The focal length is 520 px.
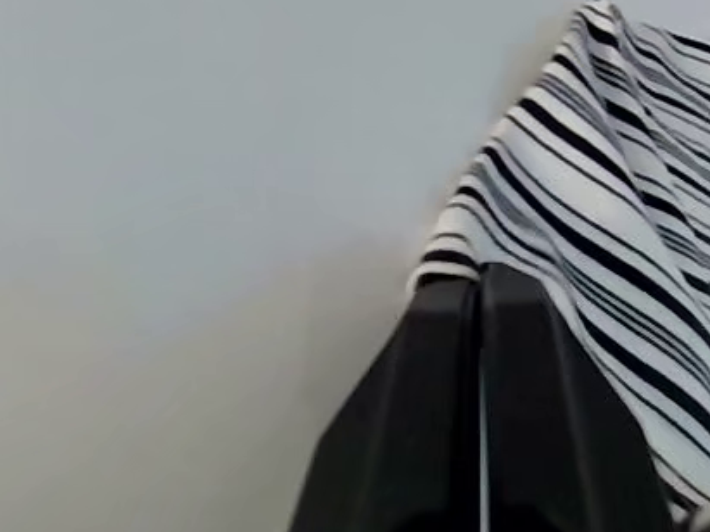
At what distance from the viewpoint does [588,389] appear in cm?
6.2

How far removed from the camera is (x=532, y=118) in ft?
0.488

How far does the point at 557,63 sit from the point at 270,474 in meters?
0.149

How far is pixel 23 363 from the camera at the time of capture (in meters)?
0.091

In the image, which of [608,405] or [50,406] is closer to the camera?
[608,405]

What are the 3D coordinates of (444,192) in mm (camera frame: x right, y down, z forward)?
(23, -19, 132)

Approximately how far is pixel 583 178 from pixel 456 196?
0.044 meters

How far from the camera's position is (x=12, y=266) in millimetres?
95

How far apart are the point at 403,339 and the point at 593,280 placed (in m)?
0.084

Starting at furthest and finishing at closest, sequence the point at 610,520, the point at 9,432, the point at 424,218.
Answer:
the point at 424,218 > the point at 9,432 > the point at 610,520

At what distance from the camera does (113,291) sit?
9.9 cm

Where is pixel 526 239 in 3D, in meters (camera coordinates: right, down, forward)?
(0.045, -0.007, 0.131)

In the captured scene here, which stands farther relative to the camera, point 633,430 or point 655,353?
point 655,353

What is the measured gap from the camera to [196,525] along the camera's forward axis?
0.302 feet

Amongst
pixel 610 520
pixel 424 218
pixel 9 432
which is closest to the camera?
pixel 610 520

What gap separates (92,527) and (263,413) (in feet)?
0.095

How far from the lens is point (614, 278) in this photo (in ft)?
0.446

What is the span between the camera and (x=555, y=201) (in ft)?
0.455

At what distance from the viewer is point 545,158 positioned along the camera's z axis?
0.470 feet

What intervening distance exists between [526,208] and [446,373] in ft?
0.267

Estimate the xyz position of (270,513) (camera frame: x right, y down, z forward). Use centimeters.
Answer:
(-1.4, 4.4, 9.6)

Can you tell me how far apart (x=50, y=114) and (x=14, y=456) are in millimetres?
59

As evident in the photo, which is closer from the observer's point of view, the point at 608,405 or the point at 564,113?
the point at 608,405
